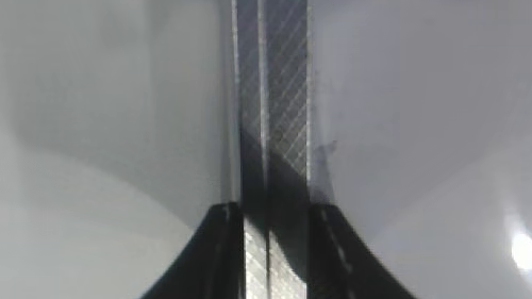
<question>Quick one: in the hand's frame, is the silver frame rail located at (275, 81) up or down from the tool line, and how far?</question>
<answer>up 36 mm</answer>
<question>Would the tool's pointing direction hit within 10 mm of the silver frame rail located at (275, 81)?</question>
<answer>no</answer>
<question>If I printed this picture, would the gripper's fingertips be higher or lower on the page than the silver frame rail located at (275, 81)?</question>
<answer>lower</answer>
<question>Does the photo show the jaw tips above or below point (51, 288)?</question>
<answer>above</answer>
